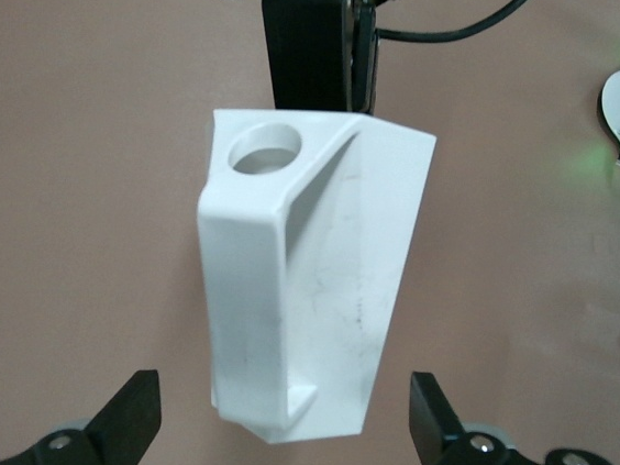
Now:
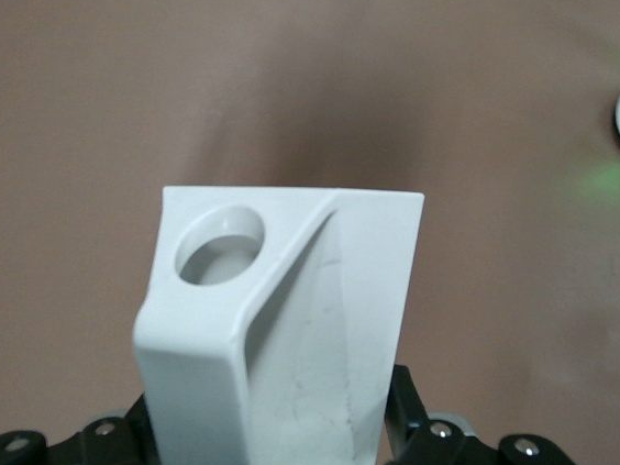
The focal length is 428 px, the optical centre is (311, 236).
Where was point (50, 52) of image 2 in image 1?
[56, 34]
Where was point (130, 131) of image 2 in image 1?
[133, 111]
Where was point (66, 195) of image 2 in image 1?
[73, 171]
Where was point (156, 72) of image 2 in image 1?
[157, 54]
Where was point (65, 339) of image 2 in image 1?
[74, 305]
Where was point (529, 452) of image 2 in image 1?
on the gripper
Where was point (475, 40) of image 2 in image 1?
[466, 24]
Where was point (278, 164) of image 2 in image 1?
hidden
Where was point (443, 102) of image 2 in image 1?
[433, 85]
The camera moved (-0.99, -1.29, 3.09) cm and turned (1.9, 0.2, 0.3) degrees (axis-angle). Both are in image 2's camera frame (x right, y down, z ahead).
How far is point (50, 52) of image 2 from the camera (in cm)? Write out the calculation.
Match in image 1: (56, 34)
Lens distortion: small
Corrected for the turn = (56, 34) rotated by (-1.9, -0.2, -0.3) degrees = (57, 52)
Disparity in x = 57 - 50 = 7 px, too small to triangulate
Depth by eye ~ 49.4 cm
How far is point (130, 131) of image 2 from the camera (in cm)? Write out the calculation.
Match in image 1: (133, 111)
Lens distortion: small
Corrected for the turn = (133, 111) rotated by (-1.9, -0.2, -0.3) degrees = (132, 127)
Disparity in y = 127 - 131 = -4 px, too small to triangulate
Depth by eye ~ 49.7 cm
